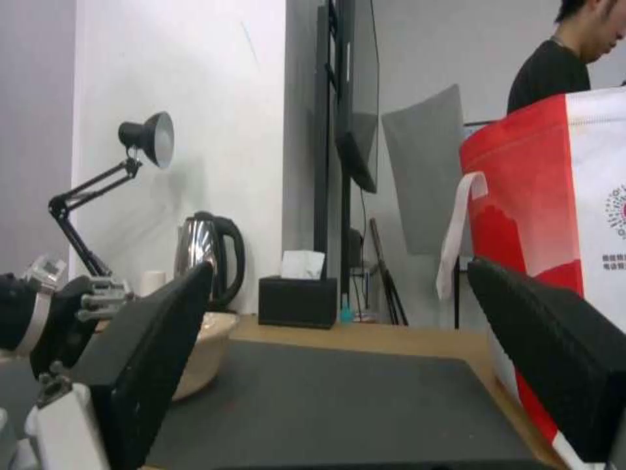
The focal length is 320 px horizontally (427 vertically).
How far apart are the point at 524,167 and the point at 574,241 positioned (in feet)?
0.235

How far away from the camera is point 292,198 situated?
1.038 metres

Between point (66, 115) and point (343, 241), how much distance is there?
1.136m

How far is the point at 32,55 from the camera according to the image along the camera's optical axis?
3.377 feet

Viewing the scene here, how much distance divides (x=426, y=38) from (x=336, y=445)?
10.954 ft

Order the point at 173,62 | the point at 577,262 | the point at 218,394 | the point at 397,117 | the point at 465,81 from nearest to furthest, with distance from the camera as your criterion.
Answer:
the point at 577,262
the point at 218,394
the point at 173,62
the point at 397,117
the point at 465,81

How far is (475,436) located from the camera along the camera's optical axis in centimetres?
34.7

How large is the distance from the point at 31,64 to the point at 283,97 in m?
0.840

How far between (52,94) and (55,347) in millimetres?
985

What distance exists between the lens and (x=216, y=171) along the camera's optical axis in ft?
3.350

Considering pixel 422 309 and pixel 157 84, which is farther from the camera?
pixel 422 309

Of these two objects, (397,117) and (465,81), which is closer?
(397,117)

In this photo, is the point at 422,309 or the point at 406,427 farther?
the point at 422,309

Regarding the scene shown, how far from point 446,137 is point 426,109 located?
15.1 centimetres

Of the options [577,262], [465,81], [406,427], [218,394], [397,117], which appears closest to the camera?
[577,262]

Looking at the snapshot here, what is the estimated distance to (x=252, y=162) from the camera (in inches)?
38.86

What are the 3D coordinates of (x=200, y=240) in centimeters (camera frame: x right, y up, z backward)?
(-31.9, -0.5, -88.6)

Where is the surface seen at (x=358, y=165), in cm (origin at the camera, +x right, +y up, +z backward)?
(14.7, 18.4, -107.6)

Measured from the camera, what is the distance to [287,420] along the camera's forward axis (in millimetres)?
372

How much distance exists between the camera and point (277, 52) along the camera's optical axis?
0.967 m

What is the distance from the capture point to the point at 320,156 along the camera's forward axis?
1.040 meters

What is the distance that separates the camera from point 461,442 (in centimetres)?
33.5

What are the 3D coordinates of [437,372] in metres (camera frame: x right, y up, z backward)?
(0.205, -0.168, -0.534)
